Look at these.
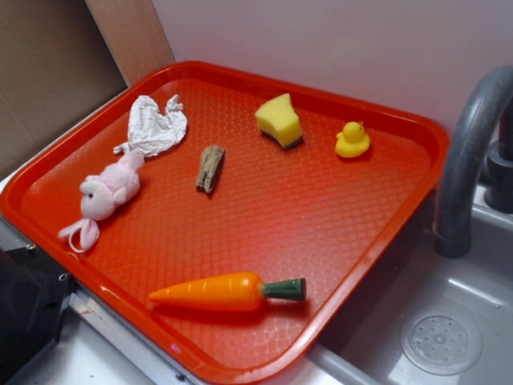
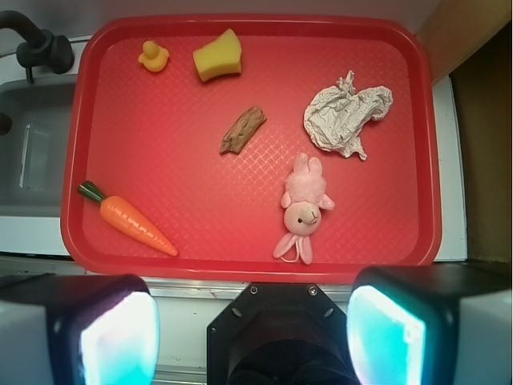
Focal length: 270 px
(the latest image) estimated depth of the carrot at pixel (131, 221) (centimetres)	26.7
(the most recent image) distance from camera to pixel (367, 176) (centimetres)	28.8
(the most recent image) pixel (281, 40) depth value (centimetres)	30.8
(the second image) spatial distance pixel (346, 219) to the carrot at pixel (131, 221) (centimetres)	22.6
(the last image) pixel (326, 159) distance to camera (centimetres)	29.1
